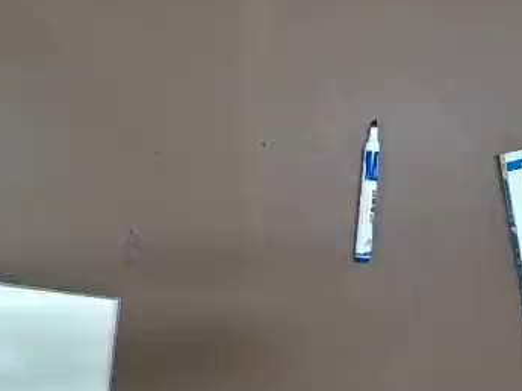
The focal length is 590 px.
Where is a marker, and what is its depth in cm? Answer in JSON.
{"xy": [369, 156], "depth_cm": 56.5}
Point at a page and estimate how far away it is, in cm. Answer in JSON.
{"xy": [34, 378], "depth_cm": 57.4}
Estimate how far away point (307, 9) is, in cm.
55.8
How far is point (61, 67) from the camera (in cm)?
55.6
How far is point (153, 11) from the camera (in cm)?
55.3
